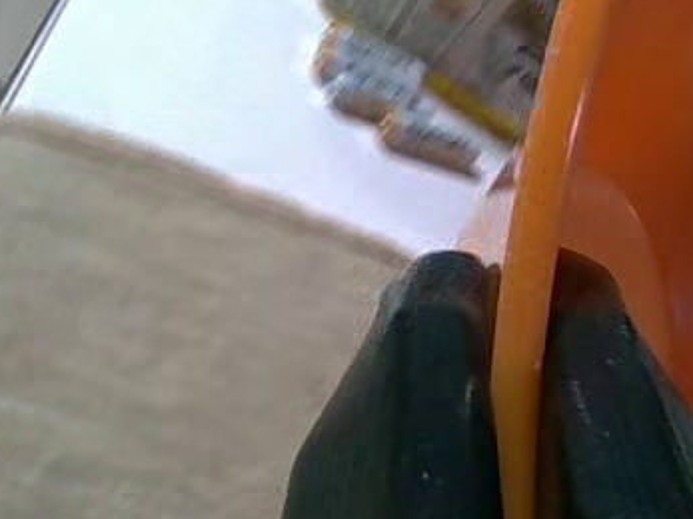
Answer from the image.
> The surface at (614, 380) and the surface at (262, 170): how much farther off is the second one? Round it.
23 cm
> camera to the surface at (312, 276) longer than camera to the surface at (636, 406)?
Yep
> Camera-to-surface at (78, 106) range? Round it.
27 cm
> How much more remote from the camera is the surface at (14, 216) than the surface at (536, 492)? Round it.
16 cm
